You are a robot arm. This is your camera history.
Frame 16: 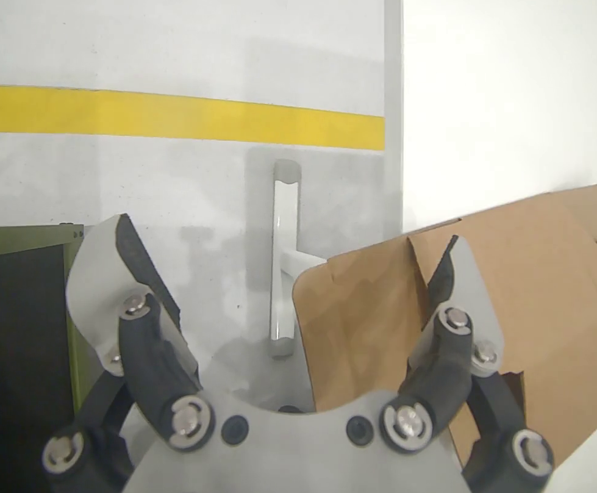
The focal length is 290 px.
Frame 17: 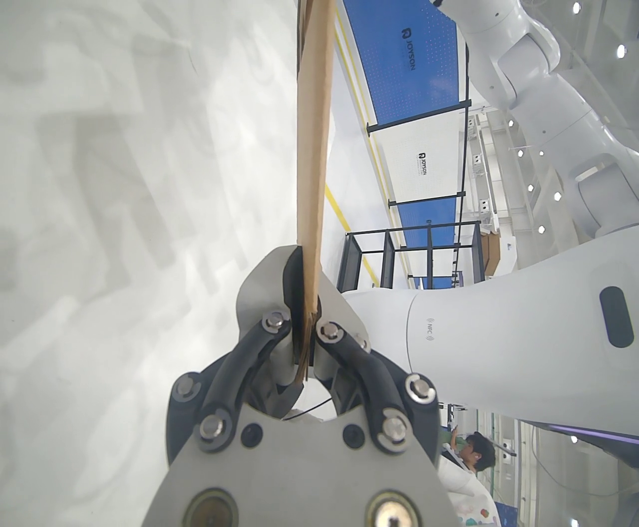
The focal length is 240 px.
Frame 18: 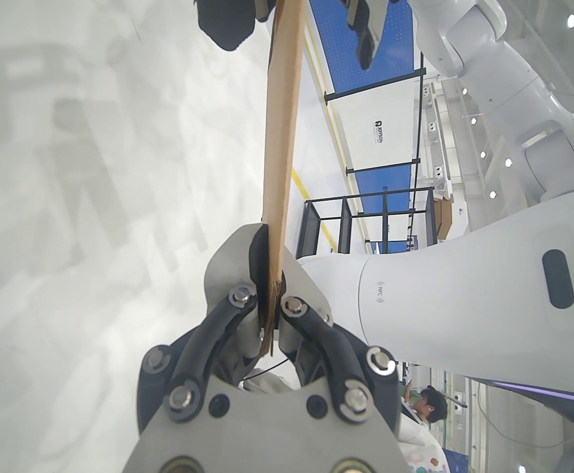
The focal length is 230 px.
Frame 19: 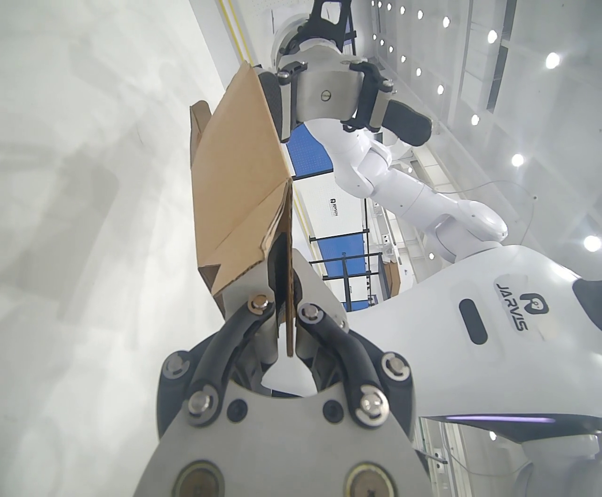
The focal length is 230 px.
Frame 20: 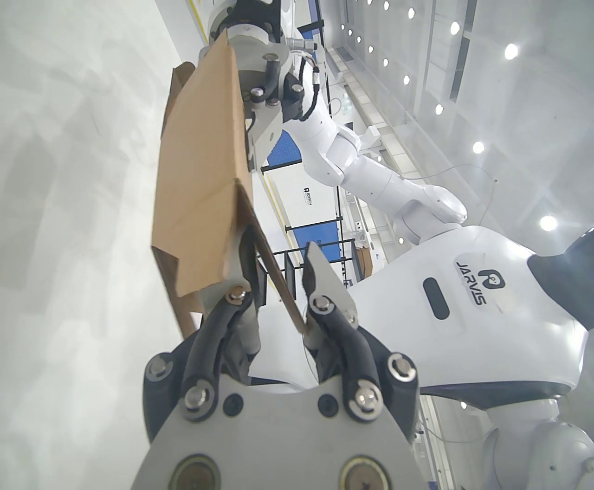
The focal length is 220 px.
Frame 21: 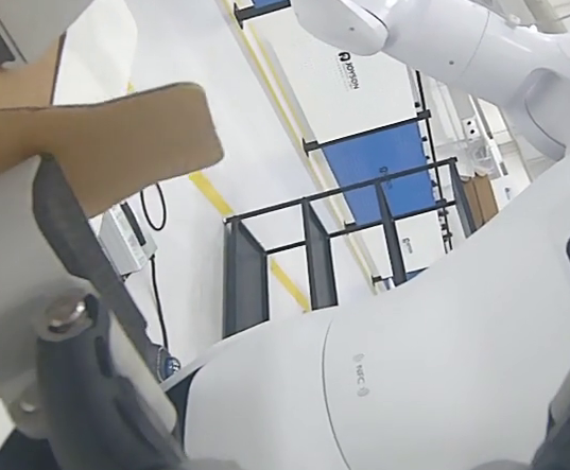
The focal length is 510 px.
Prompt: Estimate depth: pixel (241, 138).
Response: 2.877 metres

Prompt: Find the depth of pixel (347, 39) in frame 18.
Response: 2.455 metres

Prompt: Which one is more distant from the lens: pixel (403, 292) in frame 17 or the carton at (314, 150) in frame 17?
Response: pixel (403, 292) in frame 17

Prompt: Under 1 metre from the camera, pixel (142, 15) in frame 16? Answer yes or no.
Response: yes

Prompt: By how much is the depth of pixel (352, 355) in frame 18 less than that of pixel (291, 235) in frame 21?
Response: 2.827 metres

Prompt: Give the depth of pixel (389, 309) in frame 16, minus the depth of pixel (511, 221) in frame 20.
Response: -3.422 metres

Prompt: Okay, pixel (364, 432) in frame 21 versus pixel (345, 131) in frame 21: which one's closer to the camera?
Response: pixel (364, 432) in frame 21

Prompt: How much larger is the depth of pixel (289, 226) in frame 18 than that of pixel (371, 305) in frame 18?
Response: 1.541 metres

